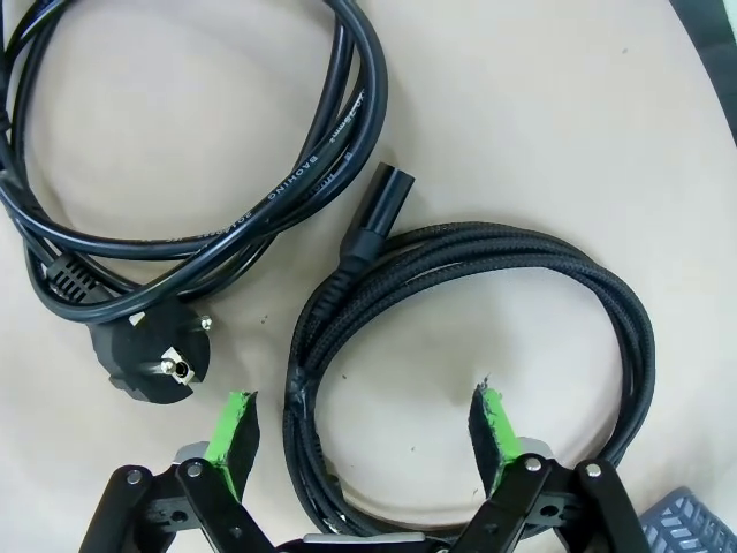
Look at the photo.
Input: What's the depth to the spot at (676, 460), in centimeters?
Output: 19.1 centimeters
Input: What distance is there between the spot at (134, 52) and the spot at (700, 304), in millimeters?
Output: 273 millimeters
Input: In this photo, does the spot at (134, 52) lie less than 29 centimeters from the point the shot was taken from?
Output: yes
